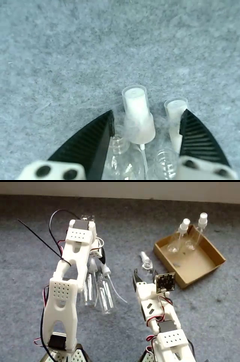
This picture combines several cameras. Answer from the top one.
I'd like the distance from the camera to pixel 225,47. Use centimetres. roughly 11.3 centimetres
I'd like the distance from the camera to pixel 41,171. Use centimetres. roughly 7.2 centimetres
I'd like the distance from the camera to pixel 104,16. Use centimetres. roughly 10.9 centimetres
I'd like the distance from the camera to pixel 103,11. Use centimetres. roughly 10.7 centimetres
I'd like the distance from the camera to pixel 8,9. Use centimetres. roughly 11.1 centimetres
I'd like the distance from the camera to pixel 158,145. Use centimetres. roughly 15.6 centimetres
